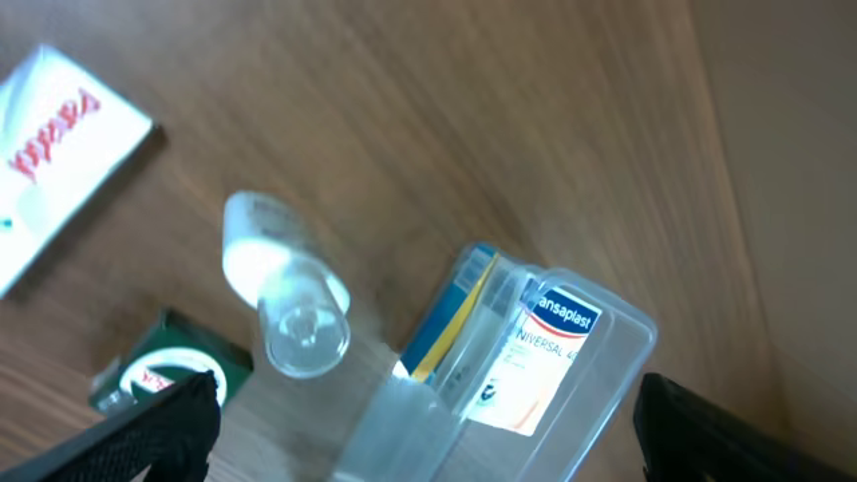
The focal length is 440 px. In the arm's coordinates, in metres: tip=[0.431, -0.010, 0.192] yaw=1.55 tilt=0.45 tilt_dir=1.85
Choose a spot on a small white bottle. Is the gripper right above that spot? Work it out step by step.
Small white bottle: at (281, 279)
Spot straight below the gripper: (291, 198)
Offset right in the image ≈ -0.019 m
Offset up in the image ≈ -0.008 m
Image right, in the arm's axes = (cos(yaw), sin(yaw)) = (cos(1.55), sin(1.55)) = (0.021, 1.000)
Image up, in the arm's axes = (-sin(yaw), cos(yaw)) = (-1.000, 0.021)
Move = offset right × image right + offset up × image up = -0.019 × (0.021, 1.000) + (-0.008) × (-1.000, 0.021) = (0.008, -0.019) m
Target = tip + move = (0.431, -0.010) + (0.008, -0.019) = (0.439, -0.029) m
Distance to move = √(0.008² + (-0.019)²) = 0.021 m
Lined up (within 0.02 m)? 0.021 ≥ 0.02, so no
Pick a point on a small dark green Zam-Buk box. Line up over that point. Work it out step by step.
Small dark green Zam-Buk box: at (180, 350)
Spot straight below the gripper: (291, 198)
Offset right in the image ≈ -0.072 m
Offset up in the image ≈ -0.079 m
Image right, in the arm's axes = (cos(yaw), sin(yaw)) = (cos(1.55), sin(1.55)) = (0.021, 1.000)
Image up, in the arm's axes = (-sin(yaw), cos(yaw)) = (-1.000, 0.021)
Move = offset right × image right + offset up × image up = -0.072 × (0.021, 1.000) + (-0.079) × (-1.000, 0.021) = (0.077, -0.074) m
Target = tip + move = (0.431, -0.010) + (0.077, -0.074) = (0.508, -0.084) m
Distance to move = √(0.077² + (-0.074)²) = 0.107 m
Lined up before moving (within 0.02 m)? 0.107 ≥ 0.02, so no
